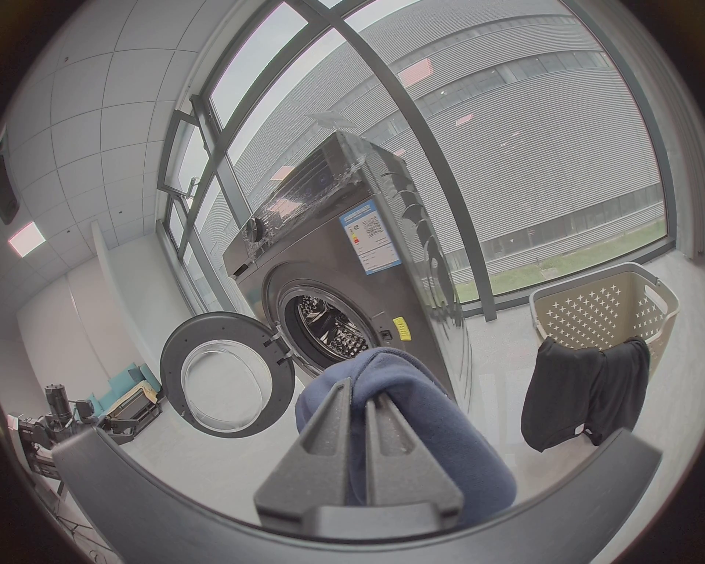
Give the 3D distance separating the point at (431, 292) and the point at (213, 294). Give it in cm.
331.3

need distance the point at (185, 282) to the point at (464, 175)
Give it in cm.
448.6

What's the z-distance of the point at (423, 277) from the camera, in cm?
32.9

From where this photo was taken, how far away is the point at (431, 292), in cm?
34.7

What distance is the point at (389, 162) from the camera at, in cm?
38.5

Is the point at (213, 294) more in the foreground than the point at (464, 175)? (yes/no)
no

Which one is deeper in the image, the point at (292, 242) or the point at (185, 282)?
point at (185, 282)

